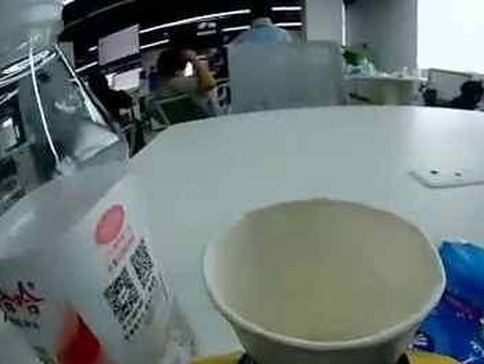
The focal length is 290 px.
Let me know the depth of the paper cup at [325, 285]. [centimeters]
About 10.5 cm.
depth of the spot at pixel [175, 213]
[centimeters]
About 30.9 cm.
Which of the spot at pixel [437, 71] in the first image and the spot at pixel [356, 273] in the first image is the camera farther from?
The spot at pixel [437, 71] in the first image.
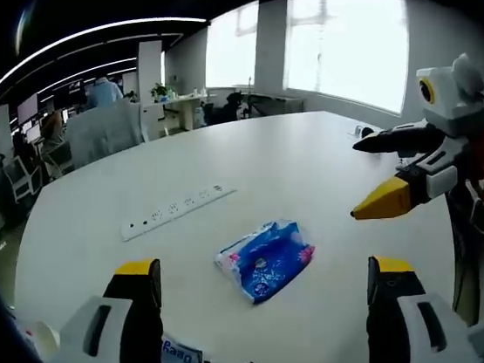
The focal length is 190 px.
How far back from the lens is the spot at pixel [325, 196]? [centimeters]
About 42.7 cm.
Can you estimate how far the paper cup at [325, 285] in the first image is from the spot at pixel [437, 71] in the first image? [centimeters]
About 301.6 cm.
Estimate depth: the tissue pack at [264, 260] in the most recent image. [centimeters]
About 26.0 cm.
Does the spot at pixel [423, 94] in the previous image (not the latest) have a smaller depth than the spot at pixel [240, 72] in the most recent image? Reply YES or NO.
YES.
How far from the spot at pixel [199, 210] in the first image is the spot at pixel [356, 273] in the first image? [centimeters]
About 22.4 cm.
